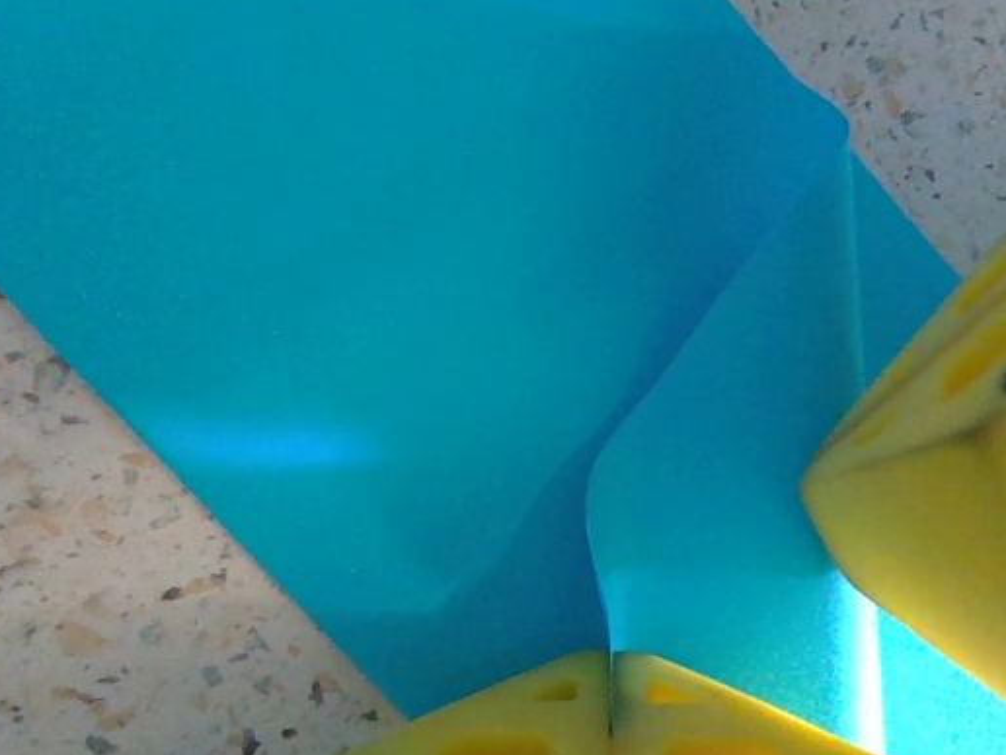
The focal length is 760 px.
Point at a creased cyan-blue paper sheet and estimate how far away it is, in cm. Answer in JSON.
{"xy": [472, 264], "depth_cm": 9.8}
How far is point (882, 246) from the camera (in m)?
0.111
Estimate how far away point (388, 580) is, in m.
0.091
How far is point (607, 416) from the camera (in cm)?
9.9
